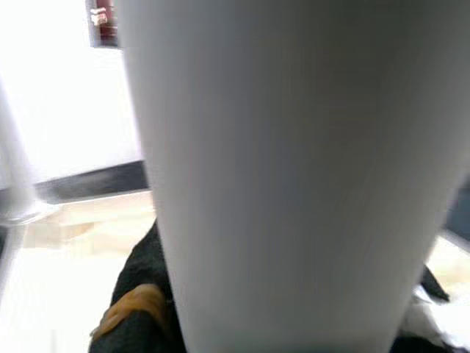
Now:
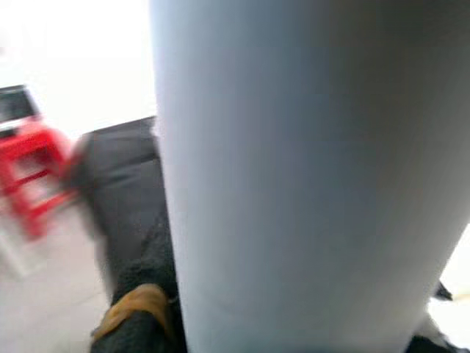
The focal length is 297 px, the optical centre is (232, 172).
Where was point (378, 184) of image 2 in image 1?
out of view
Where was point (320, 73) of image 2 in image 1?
out of view
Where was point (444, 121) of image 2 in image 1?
out of view
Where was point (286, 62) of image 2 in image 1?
out of view
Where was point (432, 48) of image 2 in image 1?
out of view
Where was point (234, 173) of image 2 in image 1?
out of view
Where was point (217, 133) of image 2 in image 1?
out of view
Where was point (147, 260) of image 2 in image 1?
on the gripper
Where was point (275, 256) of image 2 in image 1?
out of view
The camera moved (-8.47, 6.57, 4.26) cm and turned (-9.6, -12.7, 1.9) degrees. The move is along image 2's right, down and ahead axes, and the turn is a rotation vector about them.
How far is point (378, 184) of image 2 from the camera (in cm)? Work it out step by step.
Match in image 1: out of view, so can't triangulate
Estimated depth ≈ 4.4 cm
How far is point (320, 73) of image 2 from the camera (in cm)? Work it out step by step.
Match in image 1: out of view, so can't triangulate
Estimated depth ≈ 3.9 cm
